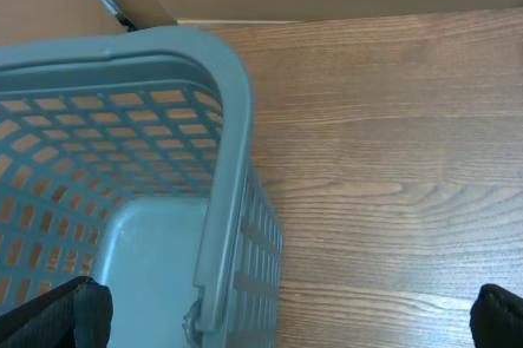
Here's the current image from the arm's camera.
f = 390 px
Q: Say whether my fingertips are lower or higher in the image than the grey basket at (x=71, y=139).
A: Lower.
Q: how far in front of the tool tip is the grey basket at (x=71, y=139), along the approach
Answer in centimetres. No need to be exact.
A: 26 cm.
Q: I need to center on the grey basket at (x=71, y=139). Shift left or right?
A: Left.
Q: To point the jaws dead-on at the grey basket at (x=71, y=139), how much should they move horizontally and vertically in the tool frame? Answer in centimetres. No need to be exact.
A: Left 20 cm, down 6 cm.
